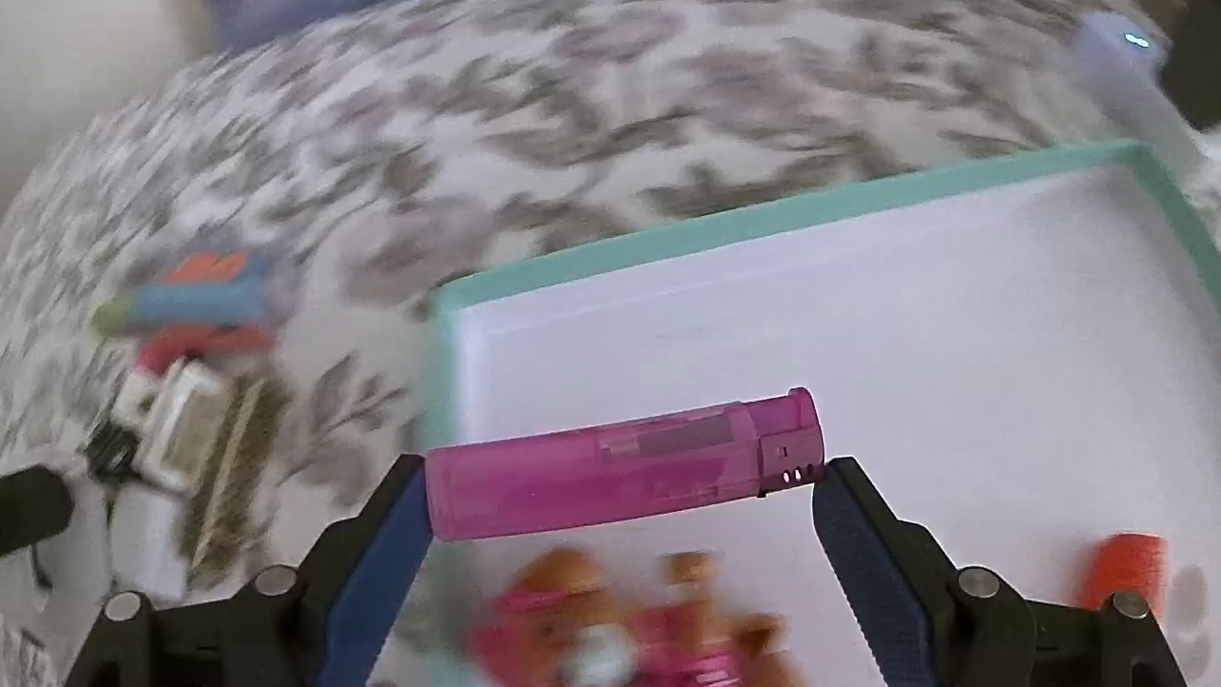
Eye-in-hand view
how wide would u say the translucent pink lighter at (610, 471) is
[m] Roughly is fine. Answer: 0.02 m.
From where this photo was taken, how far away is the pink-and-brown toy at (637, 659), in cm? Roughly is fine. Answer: 12 cm.
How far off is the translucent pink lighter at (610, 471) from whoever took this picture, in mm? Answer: 106 mm.
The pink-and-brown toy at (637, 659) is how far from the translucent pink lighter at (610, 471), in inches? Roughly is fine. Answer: 2 in.
